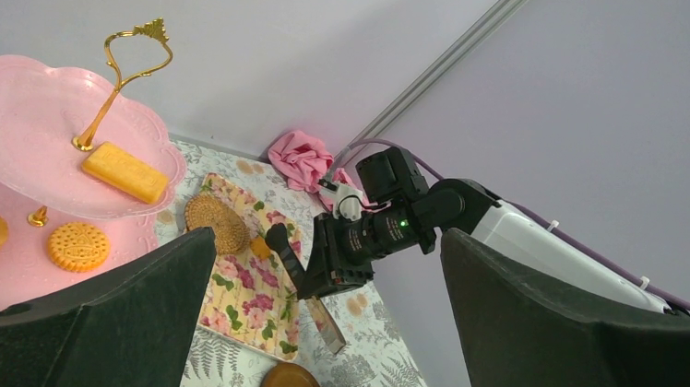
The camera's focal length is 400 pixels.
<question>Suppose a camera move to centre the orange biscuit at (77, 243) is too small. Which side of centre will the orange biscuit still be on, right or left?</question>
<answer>left</answer>
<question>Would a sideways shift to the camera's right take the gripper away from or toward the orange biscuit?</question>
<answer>away from</answer>
